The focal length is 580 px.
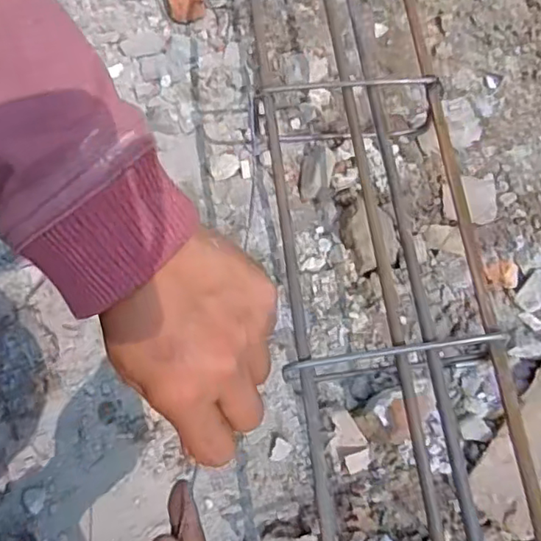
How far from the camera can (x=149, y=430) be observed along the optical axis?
51.4 centimetres

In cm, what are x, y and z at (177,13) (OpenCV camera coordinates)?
(-11.5, -31.4, 69.0)

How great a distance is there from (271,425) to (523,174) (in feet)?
1.24

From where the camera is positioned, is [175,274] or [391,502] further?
[391,502]

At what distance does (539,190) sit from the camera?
2.063ft

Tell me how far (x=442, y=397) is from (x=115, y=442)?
0.29m

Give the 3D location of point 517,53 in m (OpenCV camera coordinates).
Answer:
(0.284, -0.254, 0.686)

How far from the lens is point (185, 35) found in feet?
2.24

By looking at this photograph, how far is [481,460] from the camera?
1.674 feet

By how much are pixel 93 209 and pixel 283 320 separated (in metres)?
0.33

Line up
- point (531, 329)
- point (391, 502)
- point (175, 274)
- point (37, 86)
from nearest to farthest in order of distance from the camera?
point (37, 86), point (175, 274), point (391, 502), point (531, 329)

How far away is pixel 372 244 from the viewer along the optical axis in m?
0.60

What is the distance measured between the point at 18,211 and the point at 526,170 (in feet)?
1.85

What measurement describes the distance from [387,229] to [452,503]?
259 mm

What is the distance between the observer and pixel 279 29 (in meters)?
0.70

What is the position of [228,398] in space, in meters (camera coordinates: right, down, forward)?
(-0.019, 0.055, 0.255)

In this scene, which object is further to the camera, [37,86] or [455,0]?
[455,0]

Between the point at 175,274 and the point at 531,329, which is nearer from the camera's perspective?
the point at 175,274

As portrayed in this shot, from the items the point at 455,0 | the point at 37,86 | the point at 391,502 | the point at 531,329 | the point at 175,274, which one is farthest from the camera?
the point at 455,0

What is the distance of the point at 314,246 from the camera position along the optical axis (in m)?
0.60

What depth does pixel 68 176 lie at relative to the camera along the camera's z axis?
22.2 centimetres

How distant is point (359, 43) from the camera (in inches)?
27.37

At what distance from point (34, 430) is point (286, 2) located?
0.56 meters
